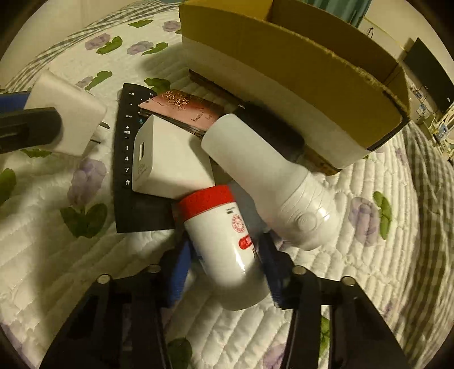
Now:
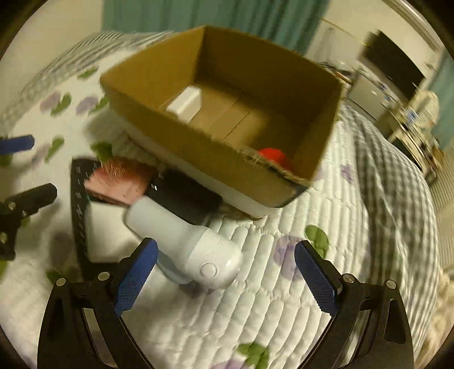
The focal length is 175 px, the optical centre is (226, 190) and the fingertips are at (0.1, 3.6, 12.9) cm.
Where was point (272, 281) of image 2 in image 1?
[346, 244]
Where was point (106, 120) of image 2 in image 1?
[163, 60]
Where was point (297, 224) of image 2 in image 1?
[366, 188]
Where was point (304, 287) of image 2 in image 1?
[373, 254]
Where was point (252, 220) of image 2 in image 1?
[325, 175]
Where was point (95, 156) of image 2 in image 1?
[149, 88]
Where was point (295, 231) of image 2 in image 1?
[365, 195]
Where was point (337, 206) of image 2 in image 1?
[396, 180]
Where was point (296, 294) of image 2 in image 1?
[367, 261]
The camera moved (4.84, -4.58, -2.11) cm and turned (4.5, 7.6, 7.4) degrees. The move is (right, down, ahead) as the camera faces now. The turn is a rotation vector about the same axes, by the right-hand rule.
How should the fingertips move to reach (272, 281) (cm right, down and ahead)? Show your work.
In image 1: (346, 244)
Lens distortion: too large to triangulate
Estimated depth ≈ 15.0 cm
Right of the camera ≈ 4.4 cm
Down from the camera ≈ 8.9 cm
Offset = (right, down, depth) − fingertips = (4.4, 8.9, 15.0) − (0.1, 3.6, 12.9) = (4.3, 5.3, 2.1) cm
If I closed now, would that point be between the fingertips? no
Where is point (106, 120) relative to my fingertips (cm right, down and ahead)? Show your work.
In image 1: (163, 60)
Lens distortion: too large to triangulate
Estimated depth ≈ 20.4 cm
Right of the camera ≈ -18.3 cm
Down from the camera ≈ -10.7 cm
Offset = (right, down, depth) − fingertips = (-18.3, -10.7, 20.4) − (0.1, 3.6, 12.9) = (-18.4, -14.3, 7.5) cm
If I closed now, would that point be between the fingertips? no
